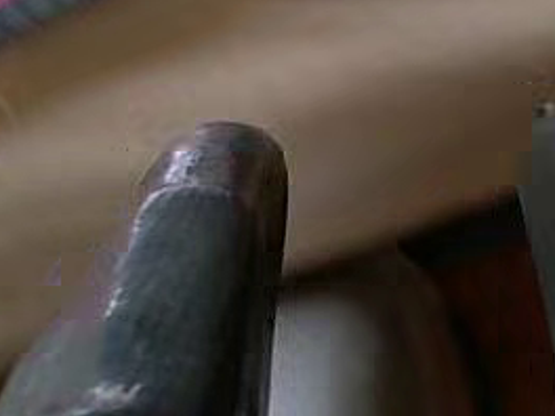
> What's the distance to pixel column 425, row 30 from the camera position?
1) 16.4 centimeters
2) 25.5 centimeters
1
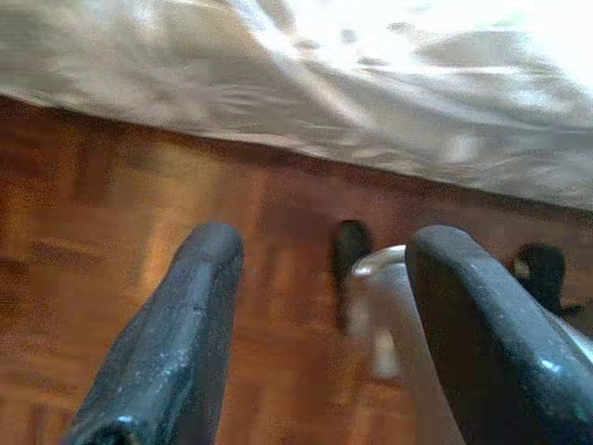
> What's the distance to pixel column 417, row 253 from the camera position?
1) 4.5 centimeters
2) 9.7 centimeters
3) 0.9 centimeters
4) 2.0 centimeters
2
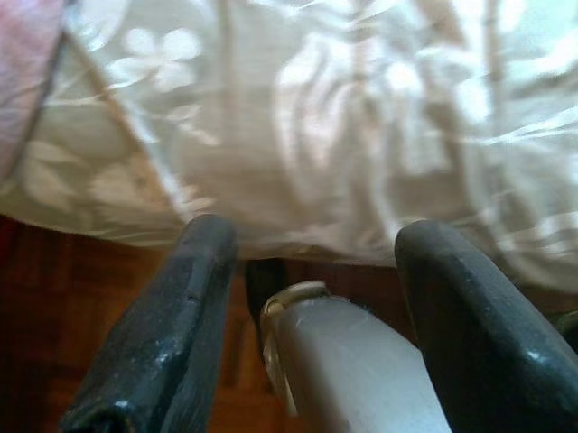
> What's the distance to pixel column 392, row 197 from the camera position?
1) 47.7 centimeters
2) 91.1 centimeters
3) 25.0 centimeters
3
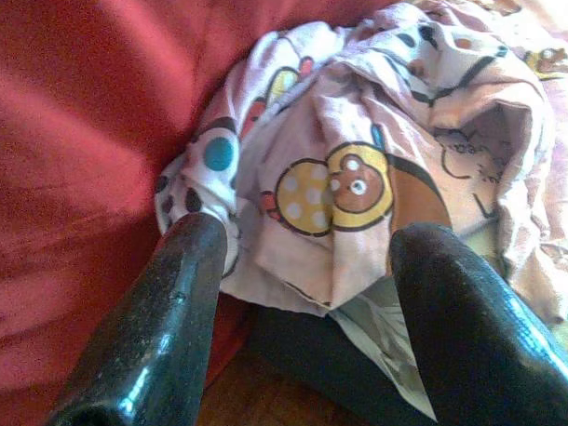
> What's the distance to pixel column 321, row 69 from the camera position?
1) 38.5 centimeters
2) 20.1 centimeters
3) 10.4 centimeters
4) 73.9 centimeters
1
